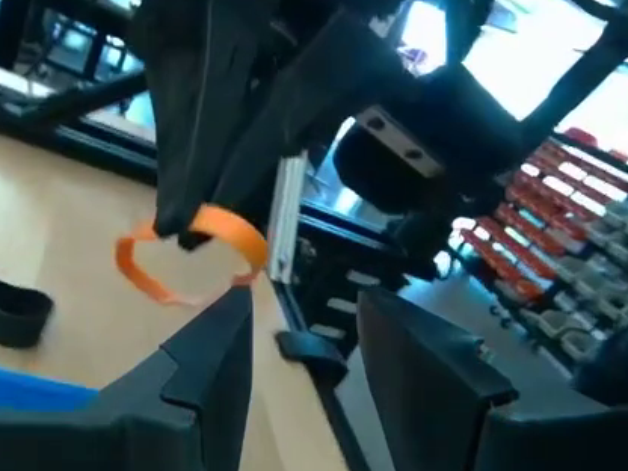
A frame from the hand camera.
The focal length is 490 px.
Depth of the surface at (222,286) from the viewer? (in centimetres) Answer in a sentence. The surface at (222,286) sits about 38.2 cm away.
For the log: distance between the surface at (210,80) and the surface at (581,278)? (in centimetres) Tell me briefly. Best guess: 346.0 cm.
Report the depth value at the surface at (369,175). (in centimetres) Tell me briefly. Looks like 20.5 cm.
